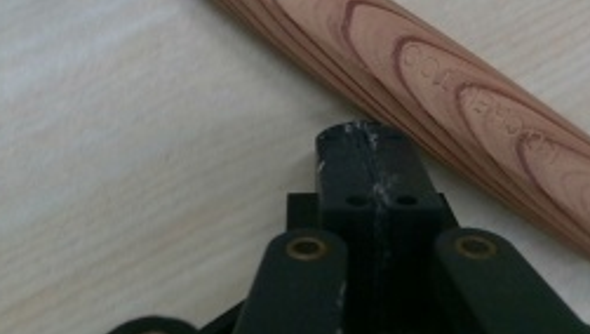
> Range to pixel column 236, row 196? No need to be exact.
113 mm from the camera.
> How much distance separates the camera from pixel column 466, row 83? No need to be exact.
105 mm or so.
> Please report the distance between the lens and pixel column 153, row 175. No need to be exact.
The depth is 111 mm.
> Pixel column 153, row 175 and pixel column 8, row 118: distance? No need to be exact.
Best guess: 32 mm.
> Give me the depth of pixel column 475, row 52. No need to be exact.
It's about 116 mm away.
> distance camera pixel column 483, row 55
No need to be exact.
That's 116 mm.
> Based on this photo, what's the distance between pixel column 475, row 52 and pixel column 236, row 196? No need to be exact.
roughly 64 mm
